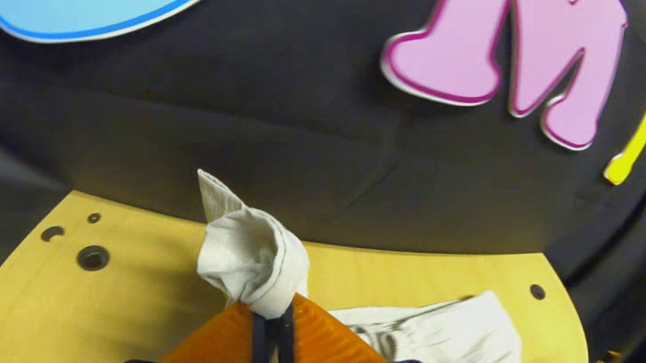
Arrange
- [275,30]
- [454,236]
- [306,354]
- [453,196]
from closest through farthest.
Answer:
[306,354] < [275,30] < [453,196] < [454,236]

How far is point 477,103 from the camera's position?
8.75 inches

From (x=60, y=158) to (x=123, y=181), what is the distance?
10.7 cm

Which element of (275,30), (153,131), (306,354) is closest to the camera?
(306,354)

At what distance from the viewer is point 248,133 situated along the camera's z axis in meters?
0.246

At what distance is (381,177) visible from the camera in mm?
301

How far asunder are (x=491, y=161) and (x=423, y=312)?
26.8 cm

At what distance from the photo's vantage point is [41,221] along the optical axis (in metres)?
0.297

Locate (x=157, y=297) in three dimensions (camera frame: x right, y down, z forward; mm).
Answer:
(-202, 174, 289)

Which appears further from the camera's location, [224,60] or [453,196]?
[453,196]

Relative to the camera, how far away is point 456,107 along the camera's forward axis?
22.9 centimetres

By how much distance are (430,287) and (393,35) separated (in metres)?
0.425

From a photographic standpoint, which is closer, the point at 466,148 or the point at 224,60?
the point at 224,60

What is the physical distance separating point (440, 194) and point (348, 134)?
157 mm

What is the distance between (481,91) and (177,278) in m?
0.423

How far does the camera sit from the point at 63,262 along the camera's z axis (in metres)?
0.265

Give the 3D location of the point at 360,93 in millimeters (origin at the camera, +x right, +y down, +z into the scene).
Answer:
(32, -79, 218)

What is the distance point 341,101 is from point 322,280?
297 millimetres

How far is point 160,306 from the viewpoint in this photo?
0.280 meters

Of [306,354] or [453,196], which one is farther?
[453,196]

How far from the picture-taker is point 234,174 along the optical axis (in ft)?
0.962

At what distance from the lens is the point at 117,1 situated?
121 mm

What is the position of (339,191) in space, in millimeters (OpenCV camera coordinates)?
(19, 13, 319)
